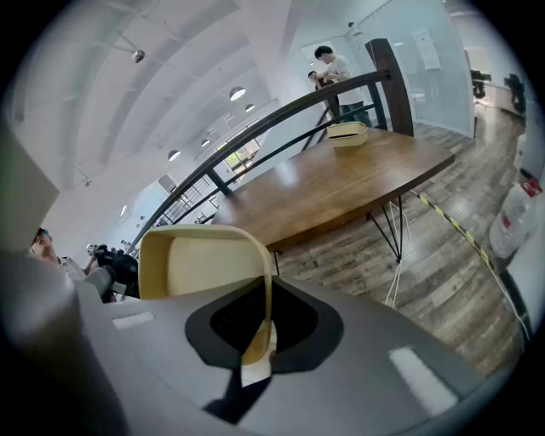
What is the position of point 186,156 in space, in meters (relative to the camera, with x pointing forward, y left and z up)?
(5.372, 4.236, 3.001)

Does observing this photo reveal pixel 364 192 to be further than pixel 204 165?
No

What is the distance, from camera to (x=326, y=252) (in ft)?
3.577

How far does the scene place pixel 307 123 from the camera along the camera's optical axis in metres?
1.910

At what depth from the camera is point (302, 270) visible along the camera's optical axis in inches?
43.28

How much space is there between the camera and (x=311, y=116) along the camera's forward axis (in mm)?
1837

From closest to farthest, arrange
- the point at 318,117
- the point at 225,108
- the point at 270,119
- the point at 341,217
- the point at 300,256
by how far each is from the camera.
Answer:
the point at 341,217, the point at 270,119, the point at 300,256, the point at 318,117, the point at 225,108

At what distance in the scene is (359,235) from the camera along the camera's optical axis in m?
1.012

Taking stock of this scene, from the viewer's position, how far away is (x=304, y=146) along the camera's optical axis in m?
2.115

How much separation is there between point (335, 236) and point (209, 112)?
269.84 inches

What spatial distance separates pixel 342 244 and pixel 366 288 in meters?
0.420

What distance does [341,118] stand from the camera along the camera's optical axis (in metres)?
0.752

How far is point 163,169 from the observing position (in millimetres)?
4299

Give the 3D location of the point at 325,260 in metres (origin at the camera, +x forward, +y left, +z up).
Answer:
(1.044, -0.472, -0.379)

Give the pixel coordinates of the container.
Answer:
[199, 261]

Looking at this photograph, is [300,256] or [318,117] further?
[318,117]

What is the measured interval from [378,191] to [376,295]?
827mm

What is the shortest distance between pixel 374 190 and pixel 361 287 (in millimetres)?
824
